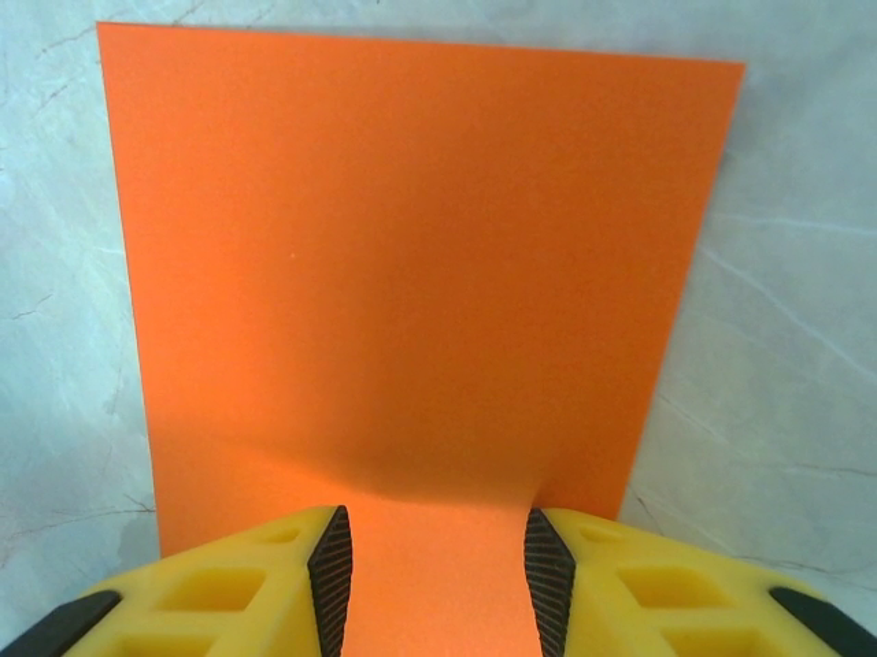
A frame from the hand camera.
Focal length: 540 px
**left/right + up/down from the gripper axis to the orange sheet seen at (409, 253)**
The alignment correction needed for the orange sheet seen at (409, 253) in the tool frame is 0.5 cm to the left and 4.7 cm up.

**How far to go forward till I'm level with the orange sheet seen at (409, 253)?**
The approach depth from the fingertips to the orange sheet seen at (409, 253) is about 1.1 cm.

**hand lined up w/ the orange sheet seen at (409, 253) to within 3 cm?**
No.

